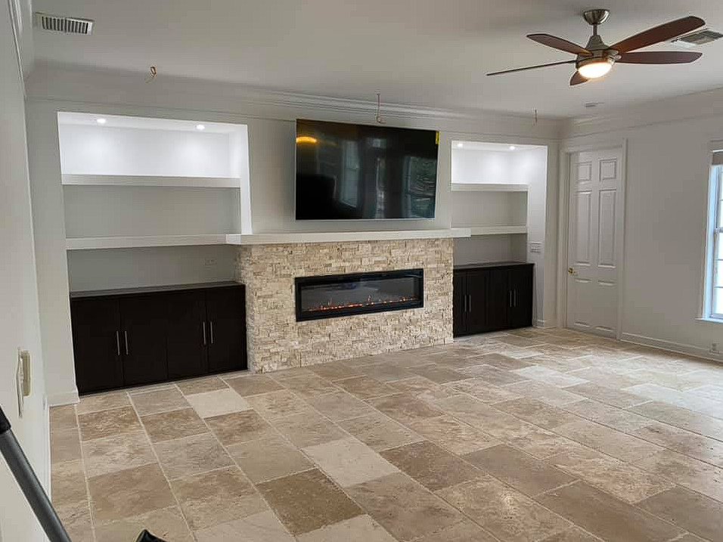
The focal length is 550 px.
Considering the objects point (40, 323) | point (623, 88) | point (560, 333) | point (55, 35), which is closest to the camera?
point (55, 35)

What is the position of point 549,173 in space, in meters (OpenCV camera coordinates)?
(2.56, -1.33, 7.56)

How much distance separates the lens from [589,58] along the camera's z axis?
135 inches

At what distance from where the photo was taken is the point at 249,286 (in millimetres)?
5680

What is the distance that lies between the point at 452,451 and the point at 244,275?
297 centimetres

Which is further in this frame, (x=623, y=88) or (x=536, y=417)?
(x=623, y=88)

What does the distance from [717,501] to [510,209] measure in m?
5.63

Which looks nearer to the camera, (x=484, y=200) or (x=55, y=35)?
(x=55, y=35)

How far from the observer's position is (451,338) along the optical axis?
7.03 meters

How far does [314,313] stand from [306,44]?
292 cm

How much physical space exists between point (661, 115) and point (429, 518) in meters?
5.46

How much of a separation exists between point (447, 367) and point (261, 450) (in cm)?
259

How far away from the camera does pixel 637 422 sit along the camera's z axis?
13.9 ft

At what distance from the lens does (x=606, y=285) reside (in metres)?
7.11

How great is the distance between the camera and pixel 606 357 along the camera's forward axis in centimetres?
618

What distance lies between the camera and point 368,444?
389cm

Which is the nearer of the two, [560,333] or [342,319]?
[342,319]

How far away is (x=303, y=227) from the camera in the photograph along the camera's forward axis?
603cm

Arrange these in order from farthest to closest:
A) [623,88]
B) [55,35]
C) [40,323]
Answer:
[623,88] → [40,323] → [55,35]

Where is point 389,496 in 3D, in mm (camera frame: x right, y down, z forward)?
(163, 1295, 3184)

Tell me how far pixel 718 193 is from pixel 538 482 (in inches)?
170

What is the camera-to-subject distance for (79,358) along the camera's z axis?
4988 millimetres

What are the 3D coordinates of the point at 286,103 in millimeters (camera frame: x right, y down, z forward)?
(-779, -1739, 5738)
